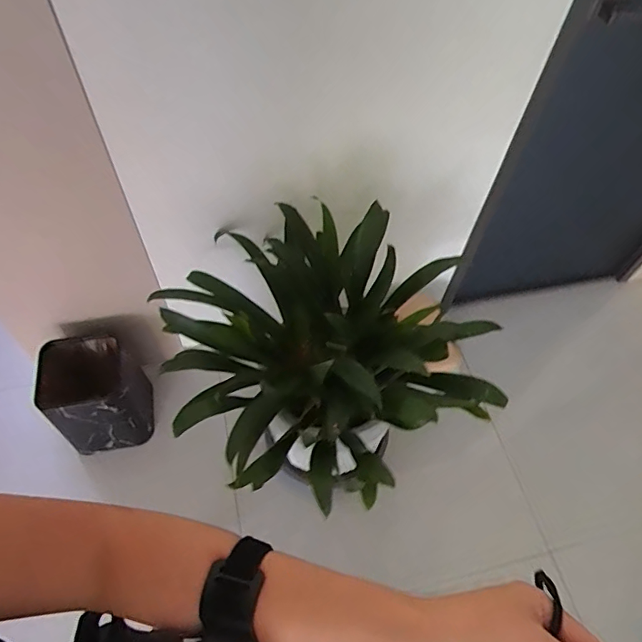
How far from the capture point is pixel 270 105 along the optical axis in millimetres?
732

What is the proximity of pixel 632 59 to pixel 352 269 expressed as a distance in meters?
0.910

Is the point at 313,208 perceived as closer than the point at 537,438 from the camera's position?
Yes

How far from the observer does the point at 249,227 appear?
1.139 m

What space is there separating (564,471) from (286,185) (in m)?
1.728

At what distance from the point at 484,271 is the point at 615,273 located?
1.649 feet

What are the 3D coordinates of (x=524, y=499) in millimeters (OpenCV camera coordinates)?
(868, 759, 2063)

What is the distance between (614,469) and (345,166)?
1.700 meters

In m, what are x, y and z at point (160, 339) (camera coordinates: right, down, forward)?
(-0.424, 0.049, 1.277)

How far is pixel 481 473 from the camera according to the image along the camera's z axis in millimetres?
2150

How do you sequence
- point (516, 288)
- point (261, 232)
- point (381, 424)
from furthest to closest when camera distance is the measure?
point (516, 288) > point (261, 232) > point (381, 424)

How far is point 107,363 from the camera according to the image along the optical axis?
3.999 ft

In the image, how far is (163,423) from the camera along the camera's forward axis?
1415 millimetres

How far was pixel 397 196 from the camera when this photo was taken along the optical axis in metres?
1.170

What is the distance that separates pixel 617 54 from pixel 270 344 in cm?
112.0

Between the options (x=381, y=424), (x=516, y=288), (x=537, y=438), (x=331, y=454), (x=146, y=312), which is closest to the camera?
(x=331, y=454)

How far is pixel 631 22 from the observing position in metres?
1.145

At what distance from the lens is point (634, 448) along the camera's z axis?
1894 mm

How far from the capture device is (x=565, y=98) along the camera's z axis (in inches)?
49.99

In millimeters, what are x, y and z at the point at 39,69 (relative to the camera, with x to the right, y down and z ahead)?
(-258, -231, 443)

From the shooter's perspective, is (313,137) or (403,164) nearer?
(313,137)

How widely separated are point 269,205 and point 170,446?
0.803 metres

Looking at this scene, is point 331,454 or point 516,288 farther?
point 516,288
